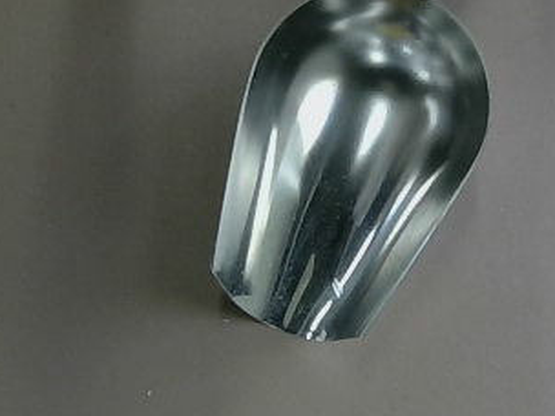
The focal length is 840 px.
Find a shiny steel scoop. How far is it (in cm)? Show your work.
Pixel: (351, 188)
Opposite edges: (284, 21), (485, 80)
Size in pixels = sqrt((485 - 284)^2 + (80 - 21)^2) = 209 px
True size: about 8.3 cm
Distance from the camera = focal length * true size / size in pixels = 840 * 8.3 / 209 = 33.4 cm
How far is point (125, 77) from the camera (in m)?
0.372
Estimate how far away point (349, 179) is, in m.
0.347
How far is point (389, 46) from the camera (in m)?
0.343
